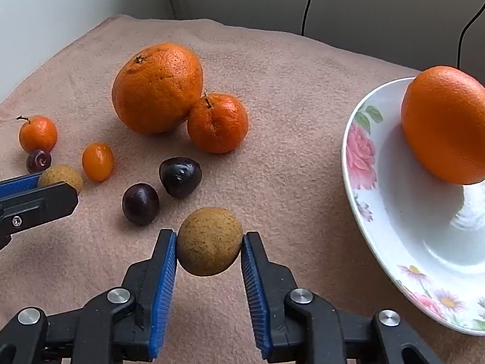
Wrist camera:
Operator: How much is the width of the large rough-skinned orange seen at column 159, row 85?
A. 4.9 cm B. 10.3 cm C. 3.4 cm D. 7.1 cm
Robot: D
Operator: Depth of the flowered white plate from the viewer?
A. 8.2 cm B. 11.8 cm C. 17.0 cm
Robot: B
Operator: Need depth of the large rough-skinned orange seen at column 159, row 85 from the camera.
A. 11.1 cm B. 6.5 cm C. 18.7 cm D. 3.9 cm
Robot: C
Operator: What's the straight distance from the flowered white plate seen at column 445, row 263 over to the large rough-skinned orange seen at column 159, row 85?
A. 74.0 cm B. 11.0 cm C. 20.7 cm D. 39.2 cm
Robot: C
